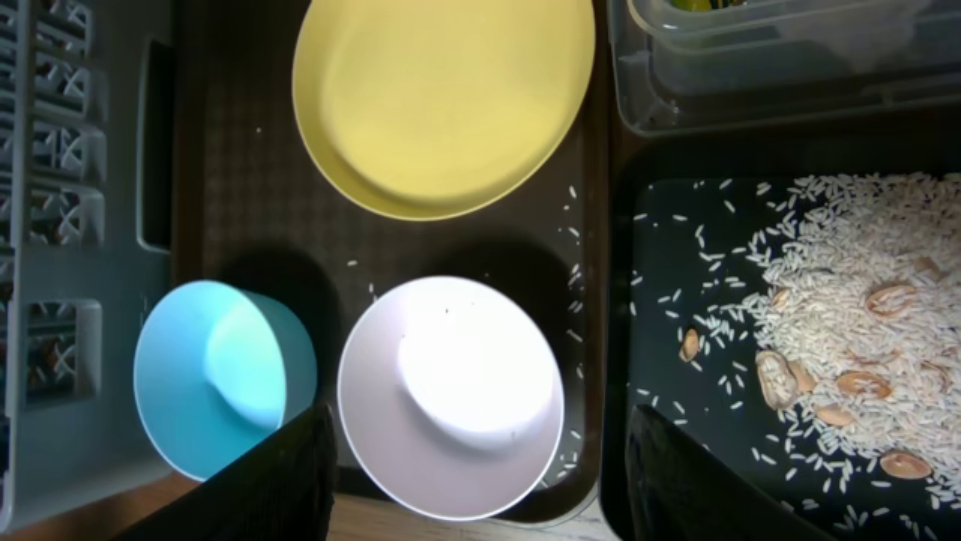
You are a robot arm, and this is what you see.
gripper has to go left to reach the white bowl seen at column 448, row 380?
Yes
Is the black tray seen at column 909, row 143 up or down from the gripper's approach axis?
Up
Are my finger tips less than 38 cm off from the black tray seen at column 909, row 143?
Yes
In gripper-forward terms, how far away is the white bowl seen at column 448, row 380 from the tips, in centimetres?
15.9 cm
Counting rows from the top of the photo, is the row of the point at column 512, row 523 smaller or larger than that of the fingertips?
Larger
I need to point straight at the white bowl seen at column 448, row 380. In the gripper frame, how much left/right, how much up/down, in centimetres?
Left: 1.7 cm / down: 10.6 cm
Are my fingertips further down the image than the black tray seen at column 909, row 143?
Yes
